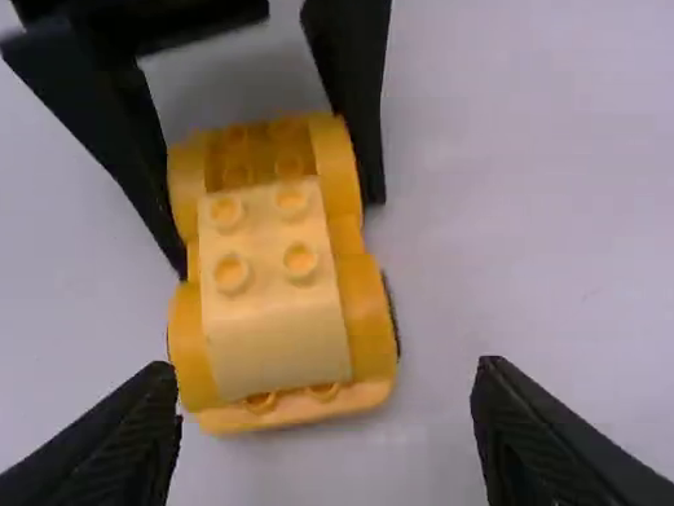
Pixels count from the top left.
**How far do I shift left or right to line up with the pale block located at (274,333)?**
Left 13 mm

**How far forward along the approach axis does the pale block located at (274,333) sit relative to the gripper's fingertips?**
23 mm

